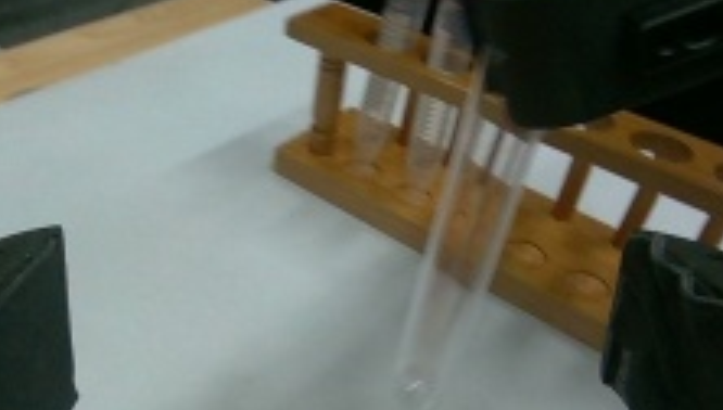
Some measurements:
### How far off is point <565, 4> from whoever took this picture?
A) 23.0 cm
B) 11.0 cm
B) 11.0 cm

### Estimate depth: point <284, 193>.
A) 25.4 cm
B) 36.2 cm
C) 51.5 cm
B) 36.2 cm

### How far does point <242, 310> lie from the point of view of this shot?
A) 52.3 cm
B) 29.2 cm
B) 29.2 cm

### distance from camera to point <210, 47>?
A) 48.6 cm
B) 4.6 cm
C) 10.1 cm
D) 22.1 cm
A) 48.6 cm

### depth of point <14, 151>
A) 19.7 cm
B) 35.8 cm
B) 35.8 cm

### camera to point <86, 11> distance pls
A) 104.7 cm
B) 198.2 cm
B) 198.2 cm

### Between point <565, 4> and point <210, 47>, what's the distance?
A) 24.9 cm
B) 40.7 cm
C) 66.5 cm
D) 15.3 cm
B) 40.7 cm

